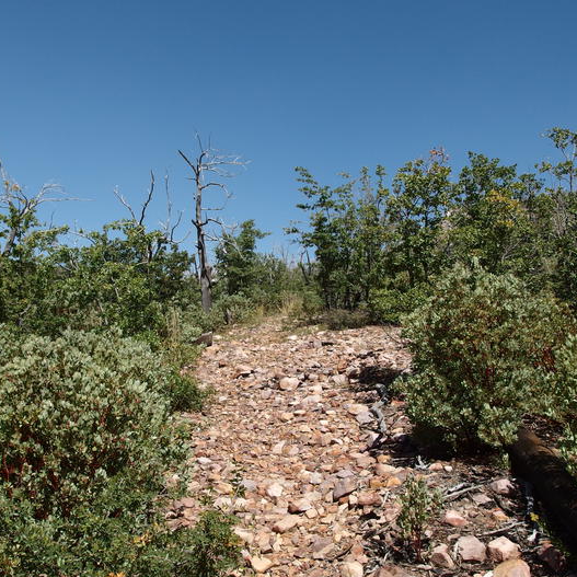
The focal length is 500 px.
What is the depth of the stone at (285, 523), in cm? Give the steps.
Opposite edges: (273, 530), (299, 517)
True size ≈ 28.7 cm
Size in the image = √((299 - 273)² + (530 - 517)²) = 29 px
Depth = focal length · true size / size in the image = 500 · 28.7 / 29 = 494.8 cm
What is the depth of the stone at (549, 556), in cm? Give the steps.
Opposite edges: (538, 547), (563, 569)
True size ≈ 24.4 cm
Size in the image = √((563 - 538)² + (569 - 547)²) = 33 px
Depth = focal length · true size / size in the image = 500 · 24.4 / 33 = 369.7 cm
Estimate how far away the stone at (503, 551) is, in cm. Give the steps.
Opposite edges: (487, 553), (518, 545)
True size ≈ 24.1 cm
Size in the image = √((518 - 487)² + (553 - 545)²) = 32 px
Depth = focal length · true size / size in the image = 500 · 24.1 / 32 = 376.6 cm
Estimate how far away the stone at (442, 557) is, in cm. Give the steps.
Opposite edges: (436, 545), (447, 571)
True size ≈ 21.0 cm
Size in the image = √((447 - 436)² + (571 - 545)²) = 28 px
Depth = focal length · true size / size in the image = 500 · 21.0 / 28 = 375.0 cm
